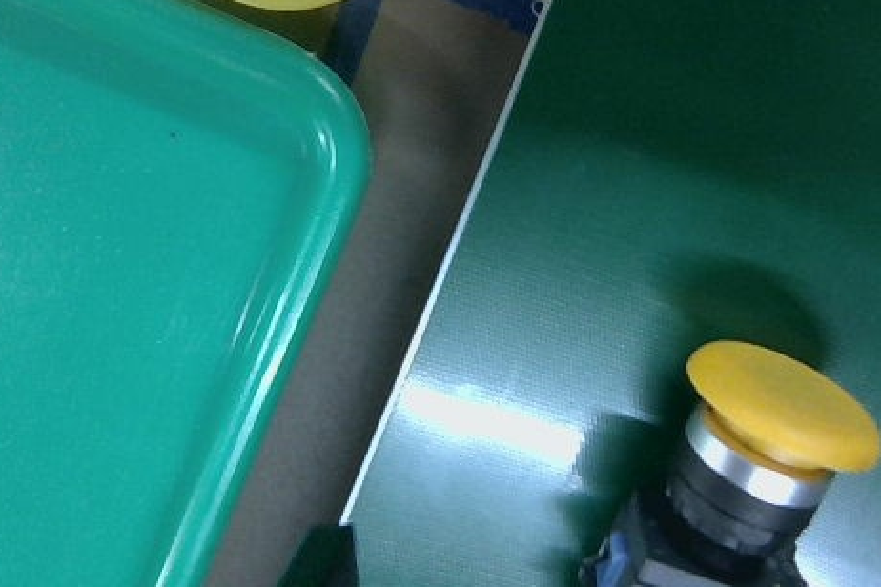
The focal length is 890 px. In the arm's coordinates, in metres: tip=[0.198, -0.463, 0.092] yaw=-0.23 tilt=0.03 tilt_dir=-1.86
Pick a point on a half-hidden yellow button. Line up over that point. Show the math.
Half-hidden yellow button: at (765, 479)
Where the gripper would land: (613, 494)
Offset right in the picture ~ 0.027 m
Offset up in the picture ~ 0.009 m
Picture right, in the arm's axes = (cos(yaw), sin(yaw)) = (cos(-0.23), sin(-0.23)) = (0.974, -0.228)
Picture up, in the arm's axes = (-sin(yaw), cos(yaw)) = (0.228, 0.974)
Move = offset right * picture right + offset up * picture up = 0.027 * (0.974, -0.228) + 0.009 * (0.228, 0.974) = (0.028, 0.003) m
Goal = tip + move = (0.198, -0.463) + (0.028, 0.003) = (0.226, -0.460) m
Length of the move = sqrt(0.028**2 + 0.003**2) = 0.028 m
Lined up before the move (within 0.02 m)? 0.028 >= 0.02, so no
